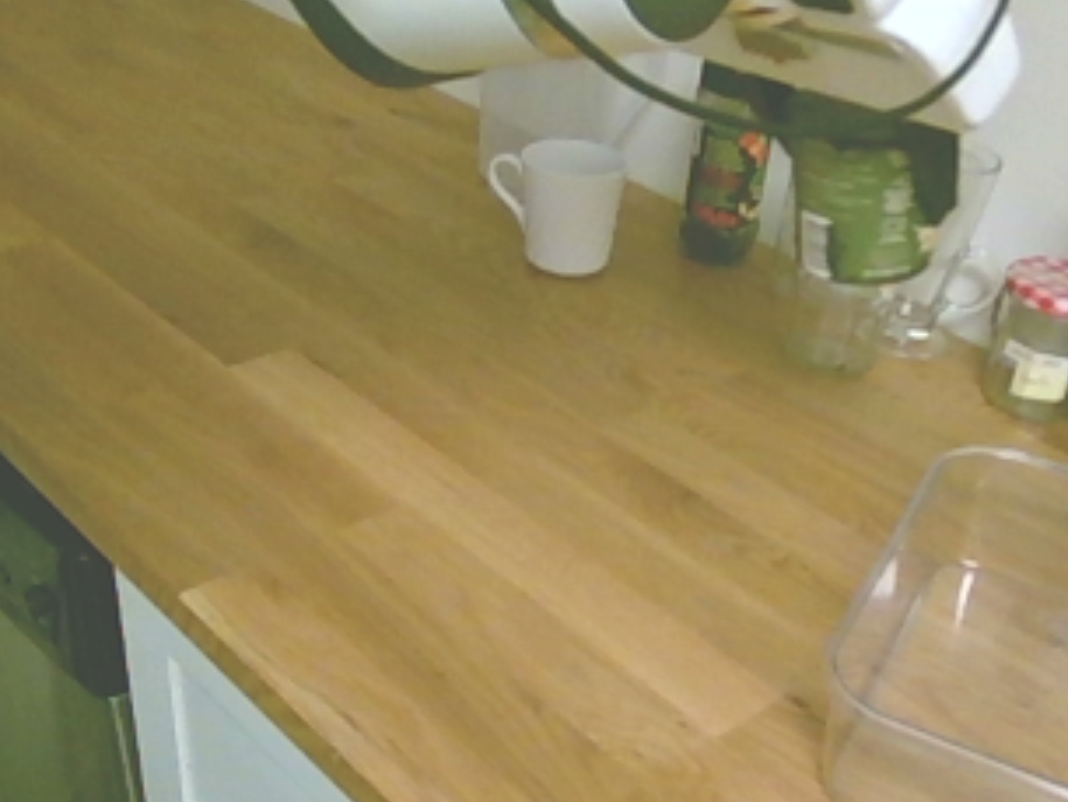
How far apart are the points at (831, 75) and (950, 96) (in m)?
0.070
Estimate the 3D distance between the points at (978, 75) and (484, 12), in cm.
21.5
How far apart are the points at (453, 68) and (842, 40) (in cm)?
18.0
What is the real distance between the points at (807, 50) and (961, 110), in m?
0.080
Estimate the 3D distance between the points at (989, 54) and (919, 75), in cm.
2.9
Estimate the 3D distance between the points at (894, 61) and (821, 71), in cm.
5.2
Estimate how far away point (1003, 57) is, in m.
0.568
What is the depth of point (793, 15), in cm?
60.1
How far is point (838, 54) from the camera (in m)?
0.600
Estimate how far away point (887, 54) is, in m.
0.575
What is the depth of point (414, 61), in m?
0.515
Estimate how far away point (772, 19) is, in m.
0.610
